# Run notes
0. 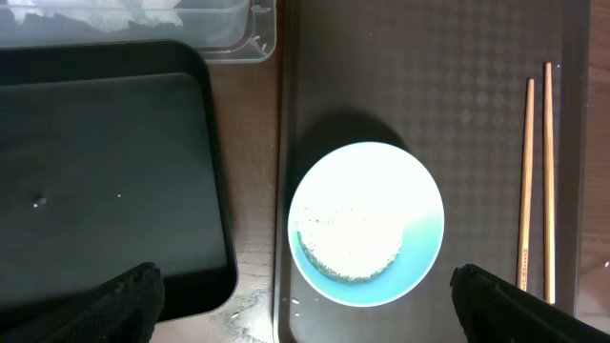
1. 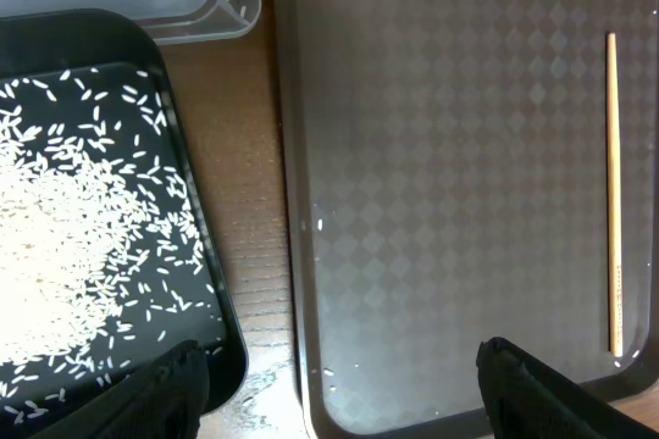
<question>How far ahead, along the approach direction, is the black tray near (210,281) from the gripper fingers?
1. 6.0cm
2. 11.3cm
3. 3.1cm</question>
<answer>2</answer>
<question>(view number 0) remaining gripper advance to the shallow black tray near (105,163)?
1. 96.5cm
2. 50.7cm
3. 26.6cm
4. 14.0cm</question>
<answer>4</answer>
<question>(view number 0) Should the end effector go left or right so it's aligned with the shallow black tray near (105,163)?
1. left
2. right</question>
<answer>1</answer>
